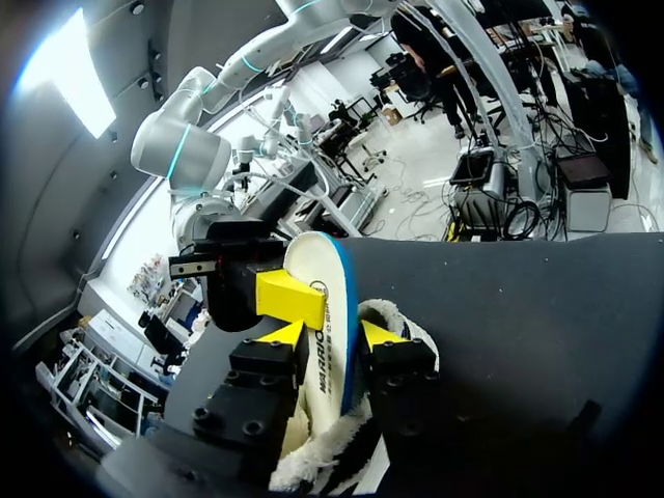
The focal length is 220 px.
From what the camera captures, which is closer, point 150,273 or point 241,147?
point 241,147

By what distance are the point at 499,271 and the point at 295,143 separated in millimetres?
1958

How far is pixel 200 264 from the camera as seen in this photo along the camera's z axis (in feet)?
0.479

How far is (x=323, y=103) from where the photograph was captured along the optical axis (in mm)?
4675

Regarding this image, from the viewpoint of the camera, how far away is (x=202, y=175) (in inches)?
11.29

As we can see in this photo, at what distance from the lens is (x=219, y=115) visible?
377.6cm

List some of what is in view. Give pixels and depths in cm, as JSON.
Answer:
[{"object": "insole", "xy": [334, 342], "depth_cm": 10.3}]

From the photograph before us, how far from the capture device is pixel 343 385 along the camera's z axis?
9.3 centimetres

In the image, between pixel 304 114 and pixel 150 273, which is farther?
pixel 150 273

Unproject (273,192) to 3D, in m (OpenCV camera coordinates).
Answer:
(-0.411, -0.350, 1.421)

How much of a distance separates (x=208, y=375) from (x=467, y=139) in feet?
8.020

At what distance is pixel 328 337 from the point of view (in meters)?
0.107

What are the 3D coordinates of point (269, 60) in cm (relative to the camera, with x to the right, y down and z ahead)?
(-16.2, -46.0, 38.8)

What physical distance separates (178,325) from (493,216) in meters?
4.285

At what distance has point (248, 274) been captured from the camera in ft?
0.420

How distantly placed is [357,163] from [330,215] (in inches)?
64.51

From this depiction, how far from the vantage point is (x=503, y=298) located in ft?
0.390

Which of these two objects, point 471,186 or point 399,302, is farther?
point 471,186
